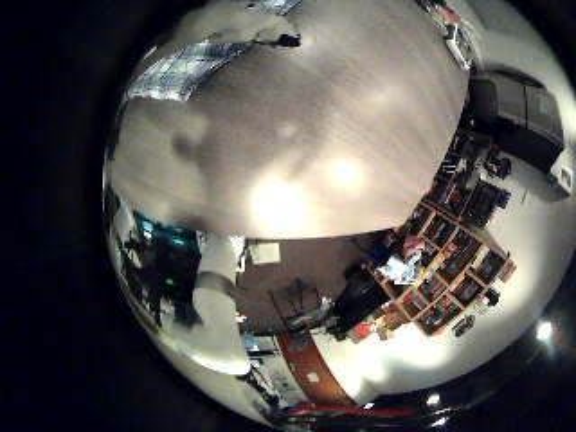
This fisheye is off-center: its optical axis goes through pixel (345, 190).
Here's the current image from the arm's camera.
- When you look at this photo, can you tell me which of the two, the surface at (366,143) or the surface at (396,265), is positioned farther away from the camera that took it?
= surface at (396,265)
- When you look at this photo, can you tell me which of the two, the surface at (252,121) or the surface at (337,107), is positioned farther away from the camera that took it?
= surface at (337,107)
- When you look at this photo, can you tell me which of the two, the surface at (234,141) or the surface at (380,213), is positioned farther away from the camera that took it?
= surface at (380,213)
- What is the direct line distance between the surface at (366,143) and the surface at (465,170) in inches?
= 80.9
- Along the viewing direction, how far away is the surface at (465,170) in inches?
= 58.6
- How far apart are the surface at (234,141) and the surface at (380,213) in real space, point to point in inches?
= 14.7
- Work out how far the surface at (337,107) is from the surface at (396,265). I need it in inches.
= 51.1
